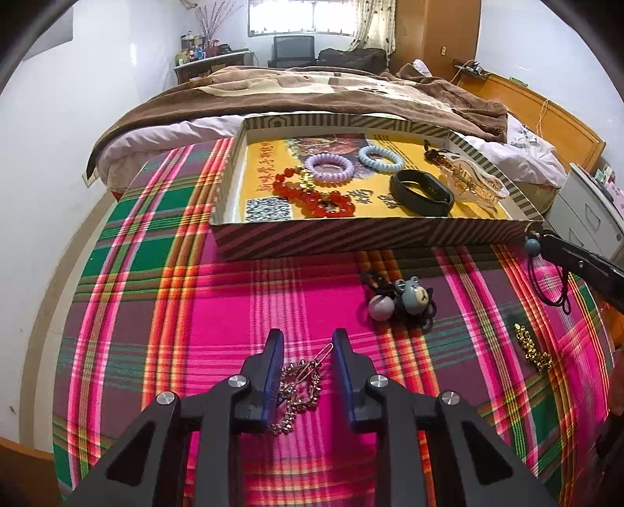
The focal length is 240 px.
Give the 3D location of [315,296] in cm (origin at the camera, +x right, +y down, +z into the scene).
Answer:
(0.4, 1.5, 14.9)

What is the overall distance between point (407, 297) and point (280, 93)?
0.852 meters

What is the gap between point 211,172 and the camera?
242 mm

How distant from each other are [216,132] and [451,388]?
2.121 ft

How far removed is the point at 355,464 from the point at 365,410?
54 mm

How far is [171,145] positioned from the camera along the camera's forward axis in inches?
19.02

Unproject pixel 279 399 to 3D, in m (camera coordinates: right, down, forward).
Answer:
(-0.016, 0.065, 0.111)

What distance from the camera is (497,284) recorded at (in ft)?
0.512

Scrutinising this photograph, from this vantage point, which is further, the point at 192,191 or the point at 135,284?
the point at 192,191

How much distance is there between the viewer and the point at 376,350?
5.03 inches

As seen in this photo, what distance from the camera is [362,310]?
14.3cm

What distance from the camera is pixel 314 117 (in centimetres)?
28.2

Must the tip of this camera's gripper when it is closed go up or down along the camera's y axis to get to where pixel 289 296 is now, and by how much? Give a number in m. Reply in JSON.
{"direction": "up", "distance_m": 0.020}

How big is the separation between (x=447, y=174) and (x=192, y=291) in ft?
0.891

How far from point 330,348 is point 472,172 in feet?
0.720

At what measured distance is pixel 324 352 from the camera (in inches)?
5.01

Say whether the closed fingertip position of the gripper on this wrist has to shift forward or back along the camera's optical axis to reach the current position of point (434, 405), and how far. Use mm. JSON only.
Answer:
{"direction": "back", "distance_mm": 64}

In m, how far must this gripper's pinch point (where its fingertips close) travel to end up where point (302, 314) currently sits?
0.015

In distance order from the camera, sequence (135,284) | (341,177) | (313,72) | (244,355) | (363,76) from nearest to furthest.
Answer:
(244,355) → (135,284) → (341,177) → (313,72) → (363,76)

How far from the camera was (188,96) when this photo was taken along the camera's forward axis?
0.564m

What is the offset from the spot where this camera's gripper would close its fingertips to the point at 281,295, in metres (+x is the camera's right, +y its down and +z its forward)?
(-0.017, -0.021, 0.018)

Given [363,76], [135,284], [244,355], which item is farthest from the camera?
[363,76]

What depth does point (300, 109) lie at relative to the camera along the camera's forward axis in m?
0.538

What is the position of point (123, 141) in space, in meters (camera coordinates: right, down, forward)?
(-0.515, -0.363, 0.436)

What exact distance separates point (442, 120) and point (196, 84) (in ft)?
3.217

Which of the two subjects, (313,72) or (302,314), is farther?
(313,72)

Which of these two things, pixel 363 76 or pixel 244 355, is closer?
pixel 244 355
